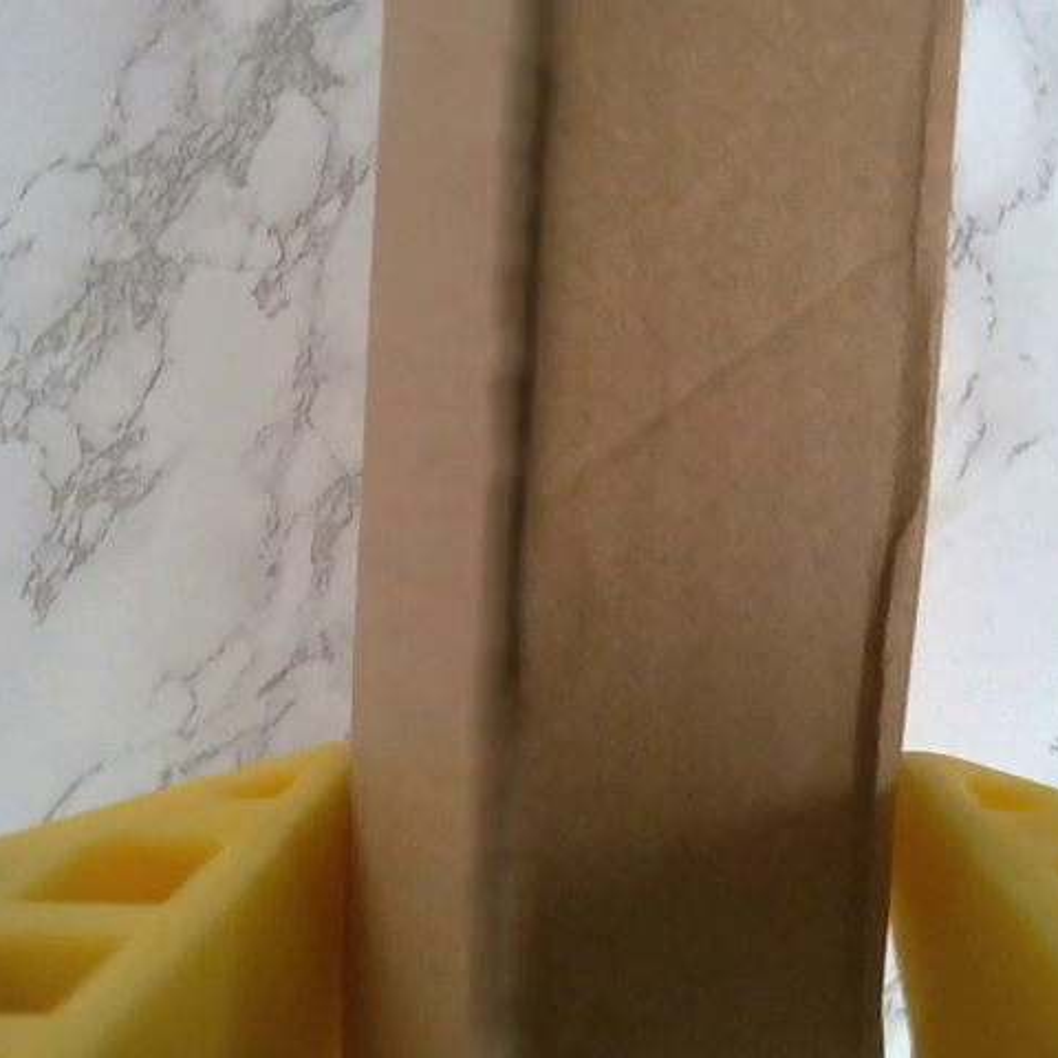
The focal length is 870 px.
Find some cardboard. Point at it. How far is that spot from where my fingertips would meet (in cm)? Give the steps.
Where the fingertips would meet: pixel (633, 794), depth ≈ 9.5 cm
Cardboard: pixel (673, 552), depth ≈ 7.7 cm
Ahead = object depth − fingertip depth = 7.7 − 9.5 = -1.8 cm
Right of the fingertips ≈ 0.3 cm
Down from the fingertips ≈ -2.7 cm
Total distance = √(ahead² + right² + down²) = √((-1.8)² + 0.3² + (-2.7)²) = 3.3 cm
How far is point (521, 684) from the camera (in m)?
0.074
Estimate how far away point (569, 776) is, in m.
0.076
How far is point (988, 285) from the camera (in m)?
0.235
